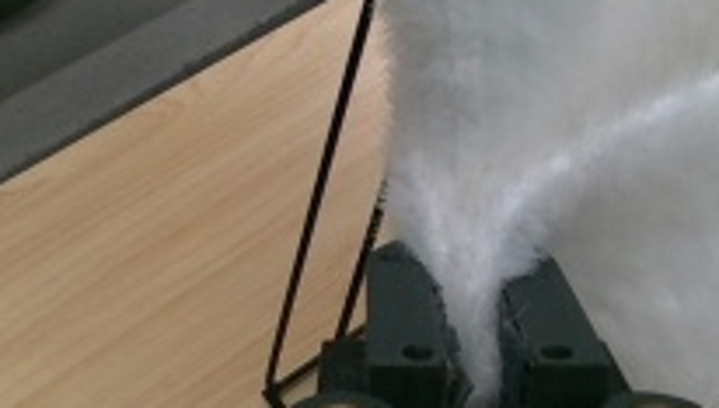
camera depth of point (x=92, y=123) ... 54.1 in
further back: point (x=144, y=148) or point (x=717, y=371) ... point (x=144, y=148)
farther one between point (x=609, y=19) and point (x=211, y=26) ... point (x=211, y=26)
estimated 3D distance, point (x=211, y=26) to point (x=717, y=371) ... 59.3 in
estimated 3D distance, point (x=144, y=148) to point (x=609, y=19) ... 13.8 in
depth reading for point (x=532, y=224) ... 3.5 in
